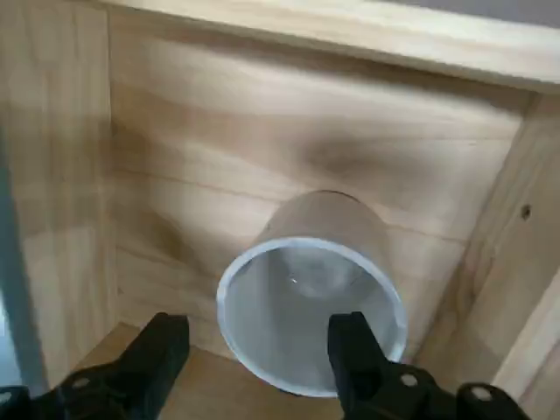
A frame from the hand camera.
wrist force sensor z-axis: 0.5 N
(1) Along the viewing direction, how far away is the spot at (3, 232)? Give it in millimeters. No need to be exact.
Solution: 107 mm.
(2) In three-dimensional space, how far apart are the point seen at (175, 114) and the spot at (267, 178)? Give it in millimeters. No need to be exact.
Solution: 78 mm.
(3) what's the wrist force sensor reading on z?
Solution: The wrist force sensor reads 0.5 N on z.
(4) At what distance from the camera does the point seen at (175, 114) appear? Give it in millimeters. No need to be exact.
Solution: 234 mm.
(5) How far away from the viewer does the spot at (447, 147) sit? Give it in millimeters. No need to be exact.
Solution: 203 mm.
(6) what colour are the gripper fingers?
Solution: black
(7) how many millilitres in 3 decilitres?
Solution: 3 decilitres is 300 millilitres.
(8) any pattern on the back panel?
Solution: It has a natural wood grain with wavy darker lines.
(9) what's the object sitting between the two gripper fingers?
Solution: a cup
